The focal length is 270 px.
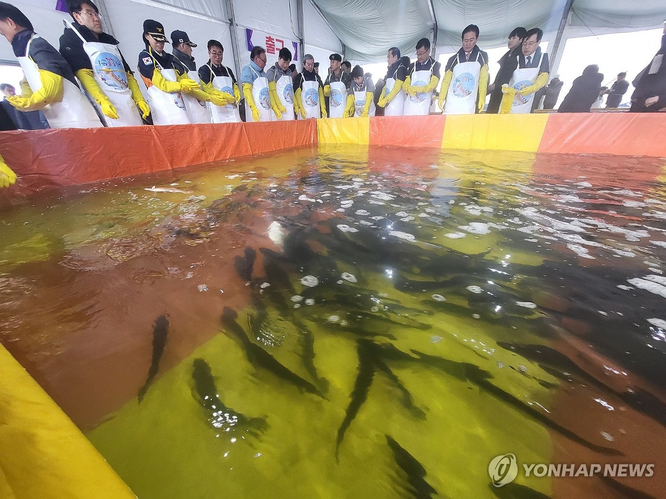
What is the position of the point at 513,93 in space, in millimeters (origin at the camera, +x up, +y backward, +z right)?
(2514, -4387, 2905)

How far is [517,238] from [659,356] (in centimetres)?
72

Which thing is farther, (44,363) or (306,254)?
(306,254)

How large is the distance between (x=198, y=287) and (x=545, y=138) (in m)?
4.69

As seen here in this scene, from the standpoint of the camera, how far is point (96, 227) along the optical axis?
5.25ft

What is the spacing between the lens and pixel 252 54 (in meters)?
4.92

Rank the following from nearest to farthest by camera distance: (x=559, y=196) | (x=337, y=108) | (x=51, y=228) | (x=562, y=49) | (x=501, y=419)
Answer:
(x=501, y=419)
(x=51, y=228)
(x=559, y=196)
(x=337, y=108)
(x=562, y=49)

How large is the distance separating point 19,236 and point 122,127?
166 cm

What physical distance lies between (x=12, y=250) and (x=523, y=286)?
2320mm

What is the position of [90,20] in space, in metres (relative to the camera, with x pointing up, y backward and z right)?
(2.56, -3.04, -2.71)

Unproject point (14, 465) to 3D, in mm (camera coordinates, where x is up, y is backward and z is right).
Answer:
(-304, -382, -448)

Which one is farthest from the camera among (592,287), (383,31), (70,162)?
(383,31)

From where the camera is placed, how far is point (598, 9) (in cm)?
674

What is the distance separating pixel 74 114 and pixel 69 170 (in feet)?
3.20

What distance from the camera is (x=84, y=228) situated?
1.59m

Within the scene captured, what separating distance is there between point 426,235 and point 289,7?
10164 millimetres

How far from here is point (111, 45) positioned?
3246 mm

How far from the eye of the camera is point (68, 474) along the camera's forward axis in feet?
1.29

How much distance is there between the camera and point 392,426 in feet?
1.92

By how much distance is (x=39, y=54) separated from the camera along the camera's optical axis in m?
2.62

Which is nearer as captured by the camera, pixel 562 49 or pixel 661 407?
pixel 661 407

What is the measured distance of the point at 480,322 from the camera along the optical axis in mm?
847

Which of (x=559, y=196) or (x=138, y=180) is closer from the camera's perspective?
(x=559, y=196)
